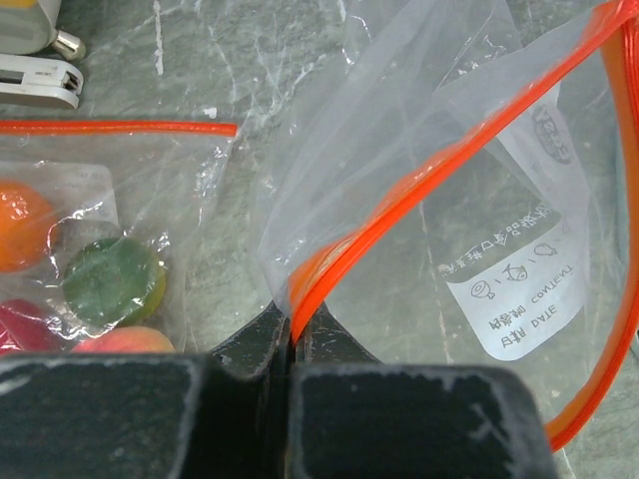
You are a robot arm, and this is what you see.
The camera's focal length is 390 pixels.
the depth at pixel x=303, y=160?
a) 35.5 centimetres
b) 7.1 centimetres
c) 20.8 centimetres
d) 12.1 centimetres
a)
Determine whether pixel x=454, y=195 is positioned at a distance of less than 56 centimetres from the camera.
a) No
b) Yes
b)
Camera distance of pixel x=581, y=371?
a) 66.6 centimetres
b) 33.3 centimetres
b)
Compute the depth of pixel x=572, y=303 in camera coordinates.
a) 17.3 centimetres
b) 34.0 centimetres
b)
